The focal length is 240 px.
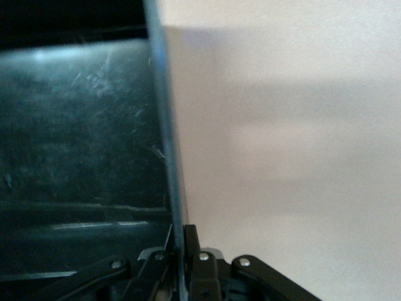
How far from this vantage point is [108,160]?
0.663 feet

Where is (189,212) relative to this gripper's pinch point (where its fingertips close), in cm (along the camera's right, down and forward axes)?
(0.0, -0.3, 6.5)

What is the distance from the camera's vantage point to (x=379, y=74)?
0.188m

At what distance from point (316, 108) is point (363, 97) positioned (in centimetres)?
3.8

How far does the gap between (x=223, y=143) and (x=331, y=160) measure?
97 mm

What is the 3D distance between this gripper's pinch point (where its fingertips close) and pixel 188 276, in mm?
52

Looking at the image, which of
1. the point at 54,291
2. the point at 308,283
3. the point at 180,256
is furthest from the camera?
the point at 308,283

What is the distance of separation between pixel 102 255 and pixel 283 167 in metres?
0.185

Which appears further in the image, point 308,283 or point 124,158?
point 308,283

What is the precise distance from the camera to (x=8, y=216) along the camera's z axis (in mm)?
214

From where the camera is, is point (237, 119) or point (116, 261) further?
point (237, 119)

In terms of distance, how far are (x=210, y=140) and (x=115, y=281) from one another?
127 mm

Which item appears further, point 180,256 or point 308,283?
point 308,283

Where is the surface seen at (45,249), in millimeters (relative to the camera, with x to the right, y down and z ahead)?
(-146, 92, 224)

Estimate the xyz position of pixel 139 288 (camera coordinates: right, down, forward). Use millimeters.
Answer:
(-24, 51, 90)

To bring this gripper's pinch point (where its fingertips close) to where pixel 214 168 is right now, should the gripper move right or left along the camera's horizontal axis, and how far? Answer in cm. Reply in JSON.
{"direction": "right", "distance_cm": 2.2}

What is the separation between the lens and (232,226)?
23.5cm

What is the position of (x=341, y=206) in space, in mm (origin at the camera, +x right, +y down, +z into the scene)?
(133, 53, 230)

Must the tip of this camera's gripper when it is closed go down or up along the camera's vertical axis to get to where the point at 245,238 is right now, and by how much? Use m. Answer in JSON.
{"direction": "down", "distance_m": 0.026}

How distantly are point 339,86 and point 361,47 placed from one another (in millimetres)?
30

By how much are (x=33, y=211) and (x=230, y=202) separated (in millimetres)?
177

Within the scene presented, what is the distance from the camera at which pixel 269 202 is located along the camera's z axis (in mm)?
227

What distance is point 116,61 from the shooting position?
0.179 meters

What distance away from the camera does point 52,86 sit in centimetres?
18.3

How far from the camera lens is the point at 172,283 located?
12.3 cm

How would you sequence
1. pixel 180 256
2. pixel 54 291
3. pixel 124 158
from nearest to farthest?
pixel 54 291, pixel 180 256, pixel 124 158

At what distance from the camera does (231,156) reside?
20.9 cm
